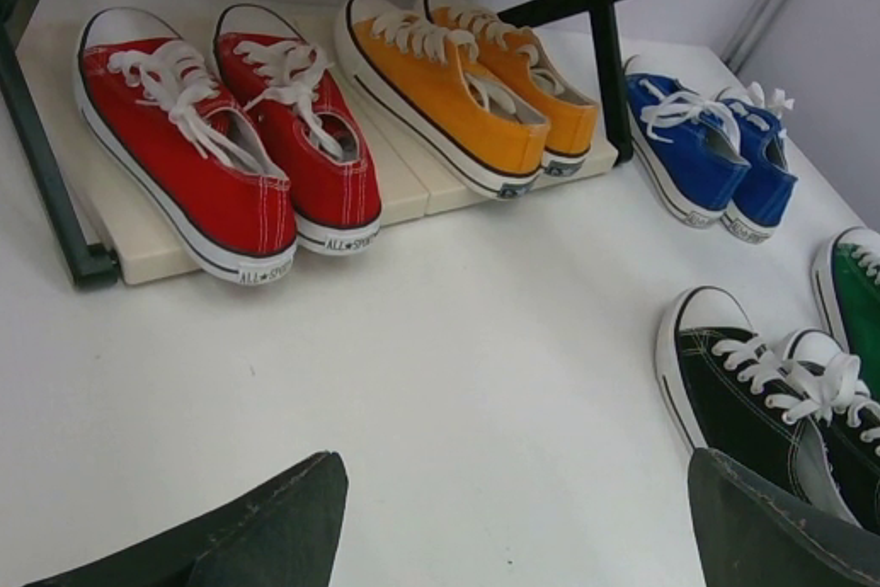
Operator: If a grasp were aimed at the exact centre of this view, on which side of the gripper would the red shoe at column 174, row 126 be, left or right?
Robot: left
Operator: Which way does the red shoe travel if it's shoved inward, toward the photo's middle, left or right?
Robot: right
